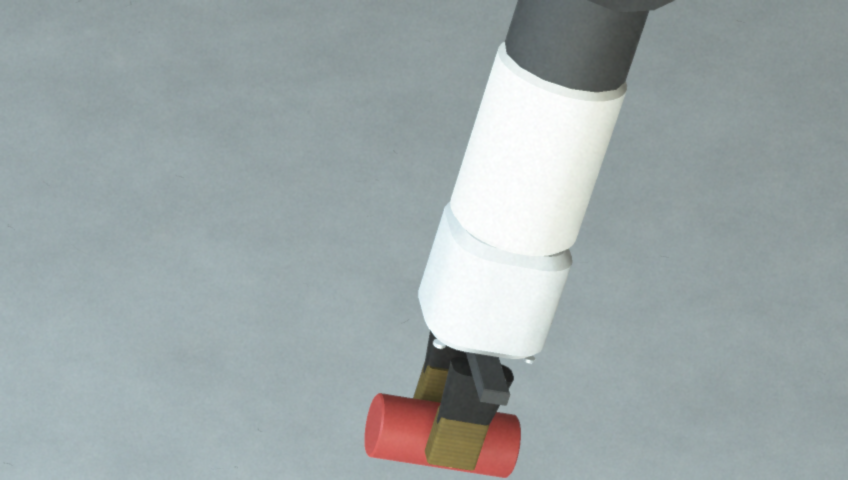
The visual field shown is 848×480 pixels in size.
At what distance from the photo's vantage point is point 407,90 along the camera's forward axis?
189.8 cm

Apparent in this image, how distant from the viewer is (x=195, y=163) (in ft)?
5.96

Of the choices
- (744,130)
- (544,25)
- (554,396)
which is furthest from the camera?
(744,130)

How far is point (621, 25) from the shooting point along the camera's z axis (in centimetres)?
111.9

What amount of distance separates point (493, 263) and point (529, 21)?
0.10 m

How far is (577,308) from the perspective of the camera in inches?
67.05

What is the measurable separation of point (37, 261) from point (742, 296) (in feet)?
1.31

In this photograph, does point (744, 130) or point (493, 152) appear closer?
point (493, 152)

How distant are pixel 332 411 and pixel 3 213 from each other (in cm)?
26.8

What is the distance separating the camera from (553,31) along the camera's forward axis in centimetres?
111.9

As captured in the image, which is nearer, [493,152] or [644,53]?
[493,152]

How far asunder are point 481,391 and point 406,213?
24.48 inches

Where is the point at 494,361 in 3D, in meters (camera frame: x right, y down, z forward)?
(0.027, 0.047, 1.181)

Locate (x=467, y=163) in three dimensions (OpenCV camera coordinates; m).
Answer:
(0.017, -0.029, 1.161)

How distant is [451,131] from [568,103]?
0.73 m

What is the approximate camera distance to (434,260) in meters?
1.19

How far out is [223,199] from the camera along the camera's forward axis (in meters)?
1.78

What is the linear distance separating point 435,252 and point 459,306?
1.16 inches

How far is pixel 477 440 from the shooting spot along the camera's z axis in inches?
47.23

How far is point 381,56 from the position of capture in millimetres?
1932

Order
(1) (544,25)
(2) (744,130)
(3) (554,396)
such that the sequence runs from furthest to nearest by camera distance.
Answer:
(2) (744,130), (3) (554,396), (1) (544,25)

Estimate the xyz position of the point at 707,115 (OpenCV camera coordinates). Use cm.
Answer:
(17.6, -7.7, 188.7)
